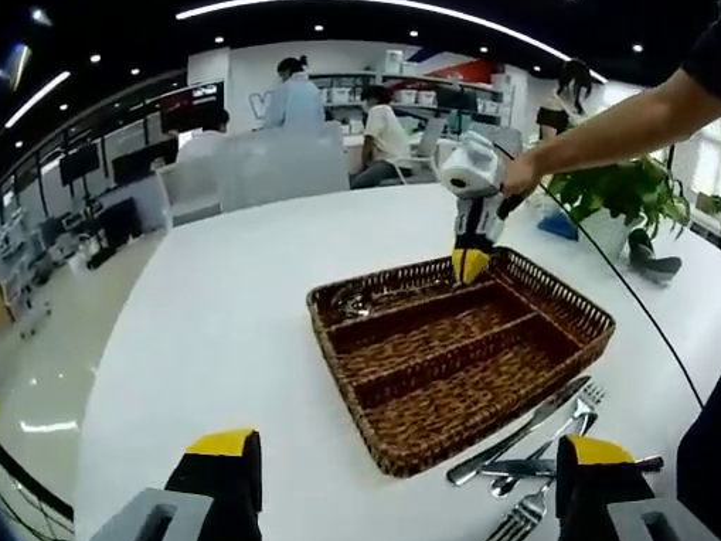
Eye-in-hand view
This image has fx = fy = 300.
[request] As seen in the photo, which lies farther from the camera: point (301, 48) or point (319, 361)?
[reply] Point (301, 48).
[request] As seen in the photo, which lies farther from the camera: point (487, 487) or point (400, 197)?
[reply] Point (400, 197).
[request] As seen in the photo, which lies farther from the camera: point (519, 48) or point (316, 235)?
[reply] Point (519, 48).
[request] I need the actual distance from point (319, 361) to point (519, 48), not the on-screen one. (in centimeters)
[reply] Around 546.0 cm.
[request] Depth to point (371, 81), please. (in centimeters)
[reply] Around 382.3 cm.
